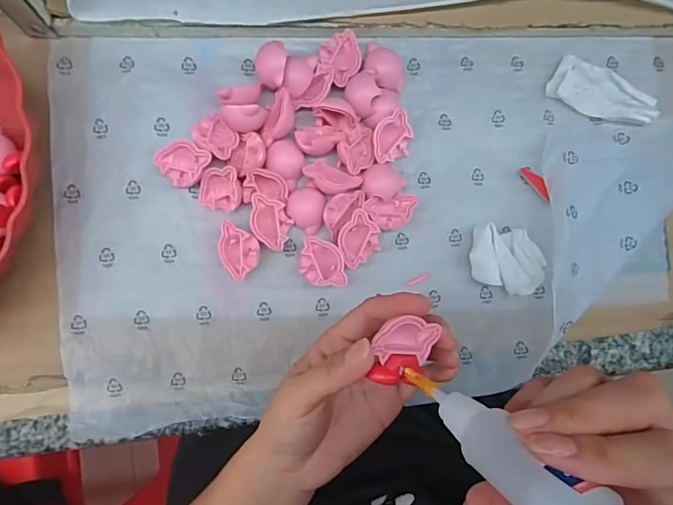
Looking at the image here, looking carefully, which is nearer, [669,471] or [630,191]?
[669,471]

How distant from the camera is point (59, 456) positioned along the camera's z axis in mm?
584

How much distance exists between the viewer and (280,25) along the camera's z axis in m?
0.320

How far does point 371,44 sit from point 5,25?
0.769 feet

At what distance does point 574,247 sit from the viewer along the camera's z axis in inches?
11.60

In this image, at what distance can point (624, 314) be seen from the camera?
0.327 m

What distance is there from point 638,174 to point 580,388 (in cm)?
22.0

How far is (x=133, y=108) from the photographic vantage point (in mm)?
320

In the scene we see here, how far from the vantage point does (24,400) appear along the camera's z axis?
0.991ft

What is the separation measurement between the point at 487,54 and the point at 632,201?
145 millimetres

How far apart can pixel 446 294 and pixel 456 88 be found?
0.147 m

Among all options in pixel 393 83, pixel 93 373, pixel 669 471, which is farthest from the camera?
pixel 393 83

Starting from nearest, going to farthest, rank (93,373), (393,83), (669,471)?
(669,471), (93,373), (393,83)

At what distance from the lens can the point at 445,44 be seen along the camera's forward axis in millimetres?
341

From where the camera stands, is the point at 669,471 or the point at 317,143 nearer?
the point at 669,471

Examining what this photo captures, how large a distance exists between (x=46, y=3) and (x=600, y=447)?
1.236 ft

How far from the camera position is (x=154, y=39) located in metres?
0.328

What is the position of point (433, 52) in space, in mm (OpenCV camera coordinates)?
(70, -141, 339)

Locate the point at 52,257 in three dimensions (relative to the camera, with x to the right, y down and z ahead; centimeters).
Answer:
(-17.9, 0.5, 30.6)

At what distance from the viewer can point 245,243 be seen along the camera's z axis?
298 mm

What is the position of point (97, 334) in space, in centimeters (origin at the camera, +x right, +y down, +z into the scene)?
(-15.0, 5.3, 30.0)

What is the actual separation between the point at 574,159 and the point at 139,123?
0.289 meters
